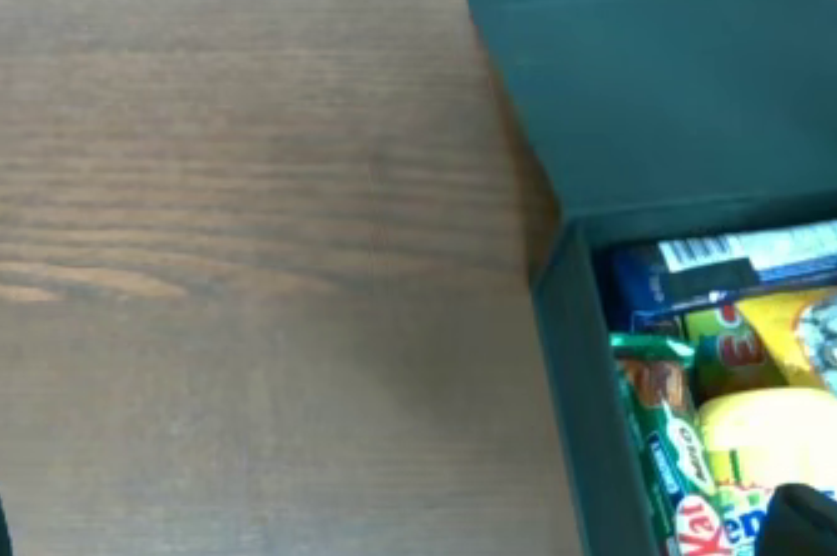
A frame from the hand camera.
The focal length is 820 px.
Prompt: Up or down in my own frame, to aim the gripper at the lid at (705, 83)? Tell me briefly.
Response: Move the gripper down.

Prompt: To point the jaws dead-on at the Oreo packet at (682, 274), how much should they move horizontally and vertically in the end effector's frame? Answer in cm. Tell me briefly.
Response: The gripper should go 12.3 cm right and 8.3 cm down.

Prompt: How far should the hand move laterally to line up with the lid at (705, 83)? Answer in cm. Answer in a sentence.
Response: The left/right gap between the gripper fingers and the lid at (705, 83) measures 15.9 cm right.

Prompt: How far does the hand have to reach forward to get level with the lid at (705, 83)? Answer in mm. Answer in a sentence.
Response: The forward distance from the fingertips along the gripper's pointing direction to the lid at (705, 83) is 311 mm.

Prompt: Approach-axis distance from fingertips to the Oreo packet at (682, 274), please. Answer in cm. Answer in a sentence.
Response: The approach depth from the fingertips to the Oreo packet at (682, 274) is about 21.3 cm.

